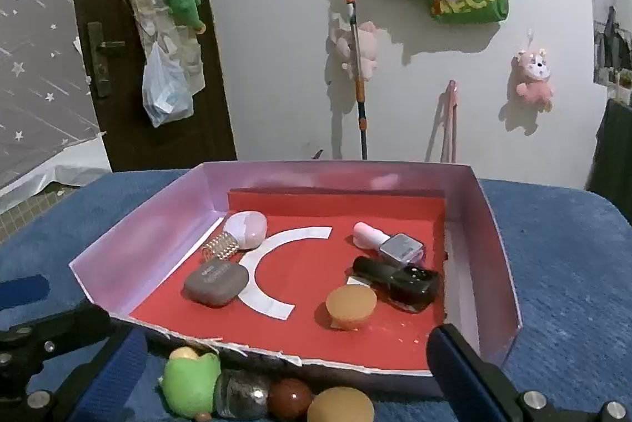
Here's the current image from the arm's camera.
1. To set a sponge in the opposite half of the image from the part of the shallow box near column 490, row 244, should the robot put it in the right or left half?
left
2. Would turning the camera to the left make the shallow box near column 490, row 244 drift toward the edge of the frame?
yes
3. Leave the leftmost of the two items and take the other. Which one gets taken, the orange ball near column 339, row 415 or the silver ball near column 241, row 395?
the orange ball
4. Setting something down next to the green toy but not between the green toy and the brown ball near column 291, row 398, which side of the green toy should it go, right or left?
left
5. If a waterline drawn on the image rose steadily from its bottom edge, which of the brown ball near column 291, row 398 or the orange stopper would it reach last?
the orange stopper
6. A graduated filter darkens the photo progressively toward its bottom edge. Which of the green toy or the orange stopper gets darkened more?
the green toy
